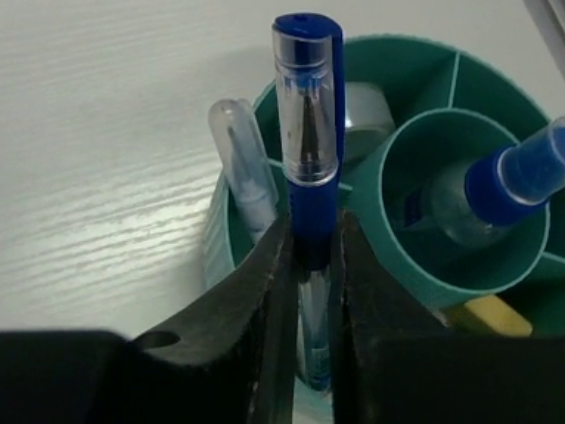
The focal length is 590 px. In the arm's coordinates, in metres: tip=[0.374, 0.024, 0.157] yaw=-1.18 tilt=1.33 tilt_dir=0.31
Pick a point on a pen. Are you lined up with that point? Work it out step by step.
Pen: at (307, 39)
Where the gripper would land if it went straight down: (317, 229)
Gap right in the picture ≈ -0.018 m
Gap up in the picture ≈ 0.011 m
Picture right, in the arm's axes = (cos(yaw), sin(yaw)) = (cos(-1.18), sin(-1.18)) = (0.381, -0.925)
Picture up, in the arm's axes = (-sin(yaw), cos(yaw)) = (0.925, 0.381)
Move = gap right × picture right + gap up × picture up = -0.018 × (0.381, -0.925) + 0.011 × (0.925, 0.381) = (0.003, 0.021) m
New position = tip + move = (0.374, 0.024) + (0.003, 0.021) = (0.377, 0.045) m
Distance to move = √(0.003² + 0.021²) = 0.021 m
Lined up (within 0.02 m)? 0.021 ≥ 0.02, so no
